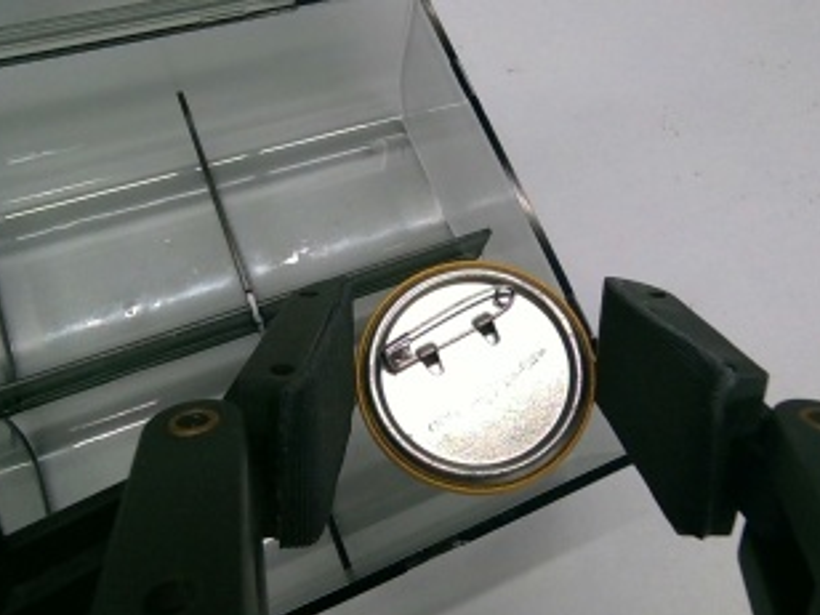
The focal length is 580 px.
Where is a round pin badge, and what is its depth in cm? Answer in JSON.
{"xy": [475, 379], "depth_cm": 9.7}
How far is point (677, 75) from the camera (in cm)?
20.3
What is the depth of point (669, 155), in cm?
19.1
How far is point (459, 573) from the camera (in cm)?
14.2
